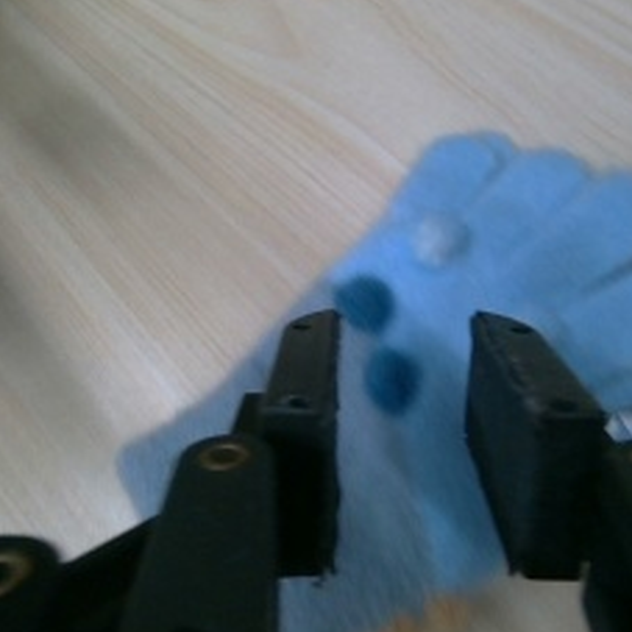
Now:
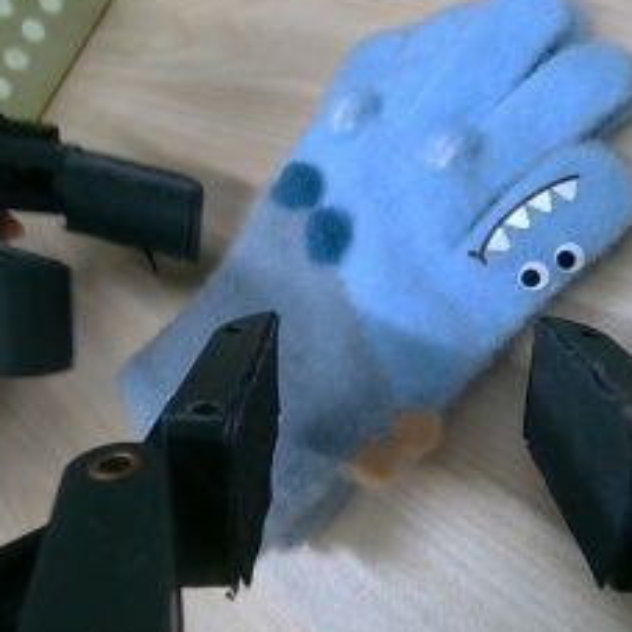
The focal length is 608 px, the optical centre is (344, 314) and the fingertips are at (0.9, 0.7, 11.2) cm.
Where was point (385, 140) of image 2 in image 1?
[471, 290]
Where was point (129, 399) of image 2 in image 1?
[129, 479]
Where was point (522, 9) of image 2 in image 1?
[630, 211]
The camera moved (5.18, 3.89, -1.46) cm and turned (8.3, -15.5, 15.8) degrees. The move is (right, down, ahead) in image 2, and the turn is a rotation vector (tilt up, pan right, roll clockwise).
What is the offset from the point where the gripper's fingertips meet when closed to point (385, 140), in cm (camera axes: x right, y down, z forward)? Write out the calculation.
Match in image 1: (471, 290)
Lens distortion: small
Corrected for the turn = (471, 290) rotated by (-8.3, 15.5, -15.8) degrees = (656, 318)
Parallax in x = 656 − 385 = 271 px
Pixels from centre = 656 − 344 = 312 px
Depth = (focal length × move right − pixels from centre × move ahead) ÷ parallax = (608 × 5.18 − 312 × (-1.46)) ÷ 271 = (3149.44 − (-455.52)) ÷ 271 = 3604.96 ÷ 271 = 13.3 cm
Right of the camera = (x − centre x) × depth ÷ focal length = (385 − 344) × 13.3 ÷ 608 = 0.9 cm
Down from the camera = (y − centre y) × depth ÷ focal length = (140 − 314) × 13.3 ÷ 608 = -3.8 cm
Offset = (right, down, depth) − fingertips = (0.9, -3.8, 13.3) − (0.9, 0.7, 11.2) = (0.0, -4.5, 2.1) cm
If I closed now, would that point be between the fingertips? no
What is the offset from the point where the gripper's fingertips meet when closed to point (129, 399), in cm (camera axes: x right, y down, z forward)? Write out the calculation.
Match in image 1: (129, 479)
Lens distortion: small
Corrected for the turn = (129, 479) rotated by (-8.3, 15.5, -15.8) degrees = (358, 599)
Parallax in x = 358 − 129 = 229 px
Pixels from centre = 358 − 344 = 14 px
Depth = (focal length × move right − pixels from centre × move ahead) ÷ parallax = (608 × 5.18 − 14 × (-1.46)) ÷ 229 = (3149.44 − (-20.44)) ÷ 229 = 3169.88 ÷ 229 = 13.8 cm
Right of the camera = (x − centre x) × depth ÷ focal length = (129 − 344) × 13.8 ÷ 608 = -4.9 cm
Down from the camera = (y − centre y) × depth ÷ focal length = (399 − 314) × 13.8 ÷ 608 = 1.9 cm
Offset = (right, down, depth) − fingertips = (-4.9, 1.9, 13.8) − (0.9, 0.7, 11.2) = (-5.8, 1.2, 2.6) cm
If I closed now, would that point be between the fingertips? no
